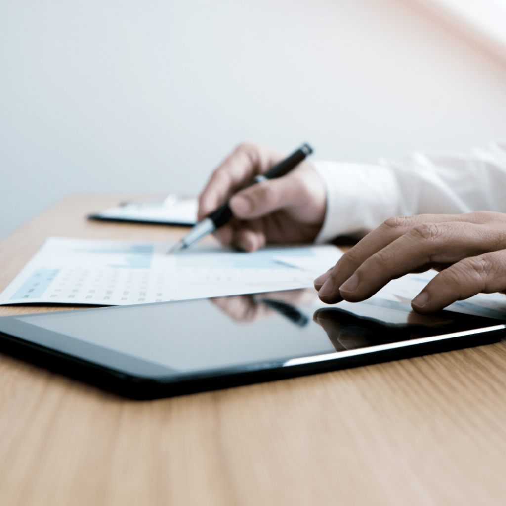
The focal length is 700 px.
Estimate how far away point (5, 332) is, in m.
0.31
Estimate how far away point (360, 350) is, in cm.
31.3
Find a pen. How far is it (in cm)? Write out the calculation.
Location: (226, 208)
Endpoints: (169, 253), (310, 146)
Size in pixels = sqrt((310 - 169)^2 + (253 - 146)^2) = 177 px
True size: about 13.0 cm
Depth = focal length * true size / size in pixels = 700 * 13.0 / 177 = 51.4 cm
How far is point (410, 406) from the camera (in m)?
0.29
